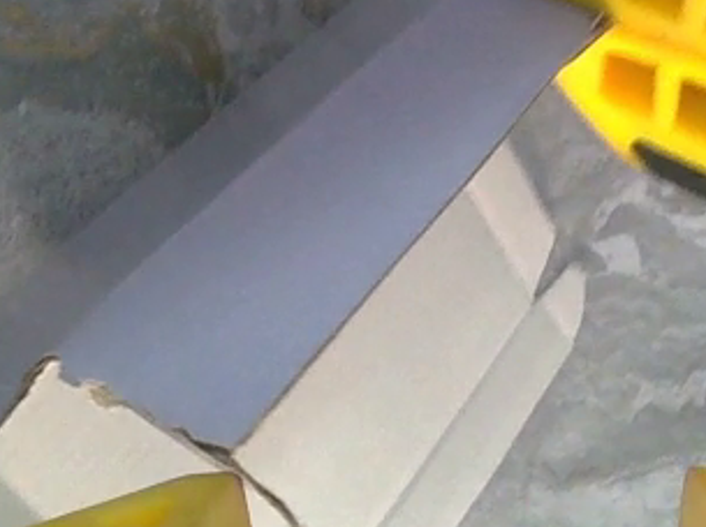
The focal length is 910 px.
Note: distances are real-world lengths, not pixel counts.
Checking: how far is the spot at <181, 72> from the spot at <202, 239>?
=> approx. 20.0cm
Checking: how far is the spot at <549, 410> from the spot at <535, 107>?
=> approx. 13.1cm
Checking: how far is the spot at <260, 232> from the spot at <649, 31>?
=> approx. 6.4cm
